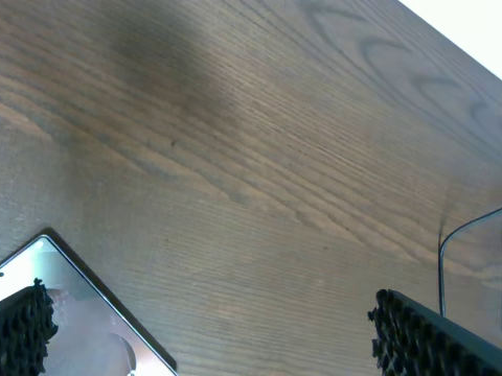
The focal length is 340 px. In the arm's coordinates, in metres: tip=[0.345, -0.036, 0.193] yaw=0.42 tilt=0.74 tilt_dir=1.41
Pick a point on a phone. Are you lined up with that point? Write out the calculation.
Phone: at (100, 345)
Where the gripper would land, going straight down: (106, 261)
Gap right in the image ≈ -0.002 m
Gap up in the image ≈ -0.063 m
Image right, in the arm's axes = (cos(yaw), sin(yaw)) = (cos(0.42), sin(0.42)) = (0.913, 0.408)
Image up, in the arm's axes = (-sin(yaw), cos(yaw)) = (-0.408, 0.913)
Move = gap right · image right + gap up · image up = -0.002 · (0.913, 0.408) + (-0.063) · (-0.408, 0.913) = (0.024, -0.058) m
Goal = tip + move = (0.345, -0.036) + (0.024, -0.058) = (0.369, -0.094) m
Length of the move = √(0.024² + (-0.058)²) = 0.063 m
Lined up (within 0.02 m)? 0.063 ≥ 0.02, so no
